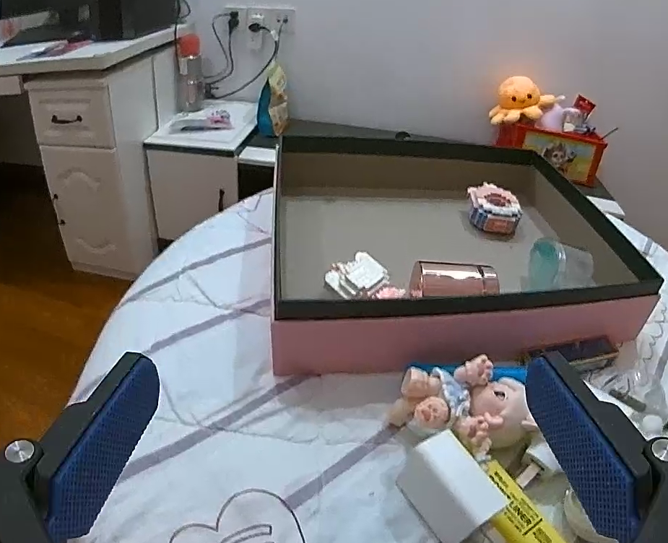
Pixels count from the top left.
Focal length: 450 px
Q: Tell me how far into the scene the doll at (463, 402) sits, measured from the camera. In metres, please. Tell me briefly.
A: Approximately 0.217 m.
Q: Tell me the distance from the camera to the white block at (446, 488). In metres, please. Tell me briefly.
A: That's 0.174 m.
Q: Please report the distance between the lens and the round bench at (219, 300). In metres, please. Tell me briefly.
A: Depth: 0.304 m.
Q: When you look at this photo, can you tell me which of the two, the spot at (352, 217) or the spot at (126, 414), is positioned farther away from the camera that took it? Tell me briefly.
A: The spot at (352, 217) is the farther one.
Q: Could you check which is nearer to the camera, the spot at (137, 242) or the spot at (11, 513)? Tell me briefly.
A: the spot at (11, 513)
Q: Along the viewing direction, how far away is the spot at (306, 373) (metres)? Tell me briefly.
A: About 0.263 m from the camera.
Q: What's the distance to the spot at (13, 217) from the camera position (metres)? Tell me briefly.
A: Roughly 1.550 m from the viewpoint.
